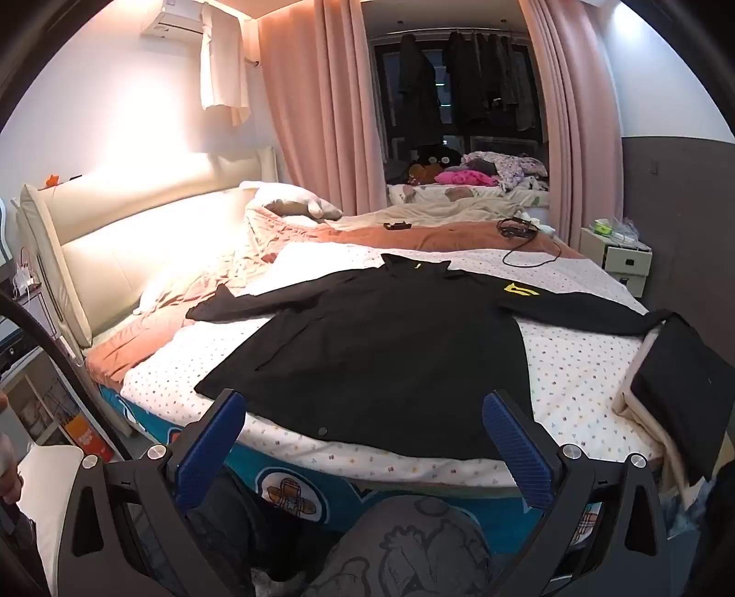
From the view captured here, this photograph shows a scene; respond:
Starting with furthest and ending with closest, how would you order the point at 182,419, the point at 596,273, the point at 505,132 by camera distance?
the point at 505,132 → the point at 596,273 → the point at 182,419

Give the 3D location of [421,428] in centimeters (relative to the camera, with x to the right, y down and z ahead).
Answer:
(7.5, 15.3, 35.1)

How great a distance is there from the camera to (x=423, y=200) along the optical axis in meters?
1.784

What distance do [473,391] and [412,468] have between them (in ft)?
0.478

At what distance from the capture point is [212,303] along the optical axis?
79.5 centimetres

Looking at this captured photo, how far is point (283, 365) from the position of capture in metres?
0.503

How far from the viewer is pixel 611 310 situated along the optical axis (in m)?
0.494

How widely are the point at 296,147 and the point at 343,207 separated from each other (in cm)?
55.0

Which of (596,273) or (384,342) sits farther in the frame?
(596,273)

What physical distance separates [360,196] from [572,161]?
4.772ft

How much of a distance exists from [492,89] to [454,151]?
2.228 feet

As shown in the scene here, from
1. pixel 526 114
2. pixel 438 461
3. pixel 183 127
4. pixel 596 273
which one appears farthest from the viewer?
pixel 526 114

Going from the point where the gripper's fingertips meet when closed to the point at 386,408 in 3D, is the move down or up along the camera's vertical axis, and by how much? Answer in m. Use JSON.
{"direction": "down", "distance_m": 0.100}

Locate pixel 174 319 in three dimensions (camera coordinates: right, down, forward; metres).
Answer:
(-0.593, 0.028, 0.772)

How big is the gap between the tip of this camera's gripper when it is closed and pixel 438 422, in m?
0.270

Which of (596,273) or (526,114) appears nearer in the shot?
(596,273)

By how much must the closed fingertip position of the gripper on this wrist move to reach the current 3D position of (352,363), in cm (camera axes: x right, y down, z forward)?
(-2.1, 5.2, 36.1)

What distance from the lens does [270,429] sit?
38.3cm

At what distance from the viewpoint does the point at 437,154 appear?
212.3cm

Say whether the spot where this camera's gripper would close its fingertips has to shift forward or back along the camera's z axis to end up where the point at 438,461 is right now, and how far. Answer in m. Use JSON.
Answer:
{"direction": "forward", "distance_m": 0.187}

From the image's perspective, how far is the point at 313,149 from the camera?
1701 mm

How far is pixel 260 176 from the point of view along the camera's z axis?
69.94 inches

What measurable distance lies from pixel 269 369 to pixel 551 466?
0.488 meters

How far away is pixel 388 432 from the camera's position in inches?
13.86

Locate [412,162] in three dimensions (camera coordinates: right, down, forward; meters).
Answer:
(0.401, -1.236, 2.177)

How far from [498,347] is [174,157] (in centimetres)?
153.4
